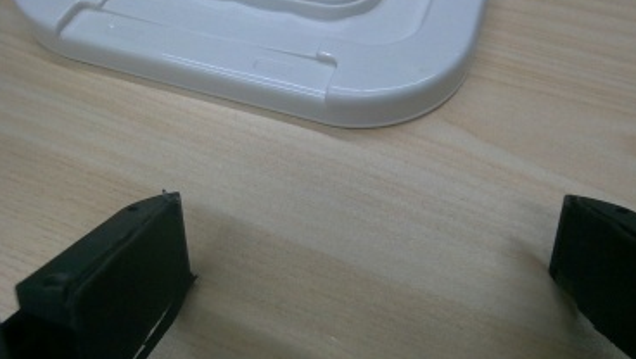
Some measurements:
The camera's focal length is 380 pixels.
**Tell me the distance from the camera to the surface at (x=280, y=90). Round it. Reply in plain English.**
0.11 metres from the camera.

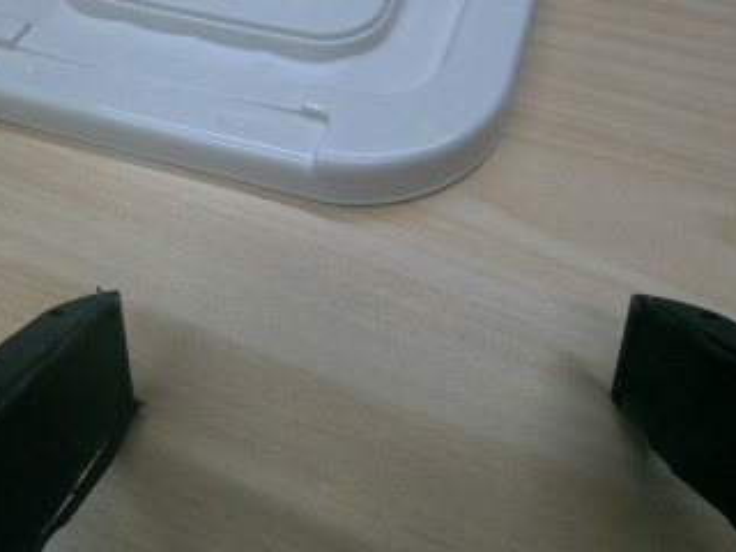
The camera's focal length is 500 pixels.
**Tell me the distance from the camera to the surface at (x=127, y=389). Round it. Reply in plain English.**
0.08 metres from the camera.

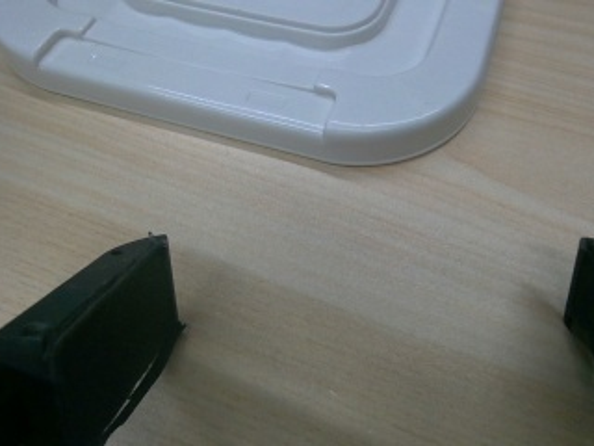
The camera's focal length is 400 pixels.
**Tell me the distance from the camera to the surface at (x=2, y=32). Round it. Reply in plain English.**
0.14 metres from the camera.

